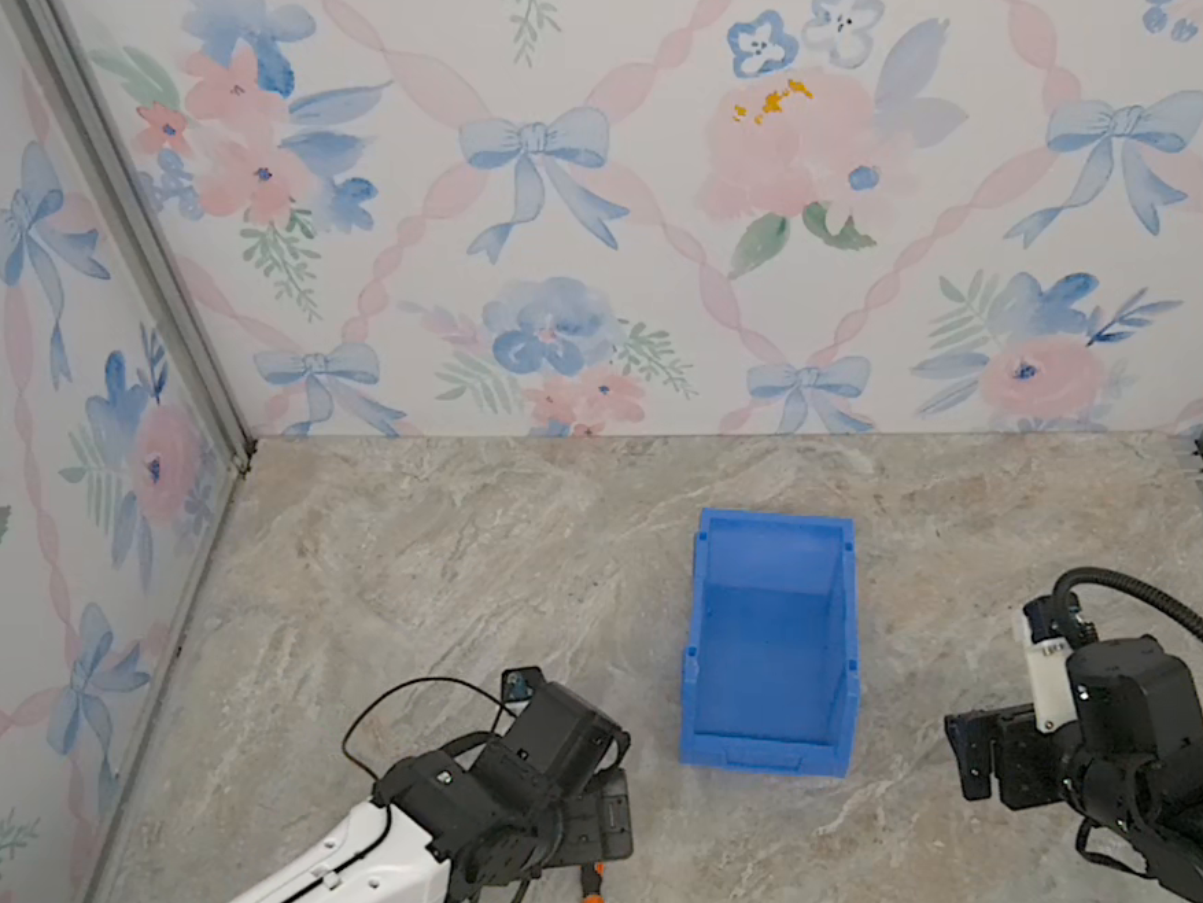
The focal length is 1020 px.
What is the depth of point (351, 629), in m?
1.064
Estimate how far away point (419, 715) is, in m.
1.002
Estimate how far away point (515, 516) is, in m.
1.157
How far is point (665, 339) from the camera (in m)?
1.148
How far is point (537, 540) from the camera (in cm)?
113.8
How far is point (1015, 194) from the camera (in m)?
1.014
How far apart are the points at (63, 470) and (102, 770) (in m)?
0.293
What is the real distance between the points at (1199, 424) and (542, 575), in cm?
80.8
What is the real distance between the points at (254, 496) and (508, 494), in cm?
30.0
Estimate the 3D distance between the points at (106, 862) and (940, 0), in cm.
107.0
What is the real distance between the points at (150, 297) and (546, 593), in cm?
51.0
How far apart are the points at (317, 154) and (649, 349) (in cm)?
39.5
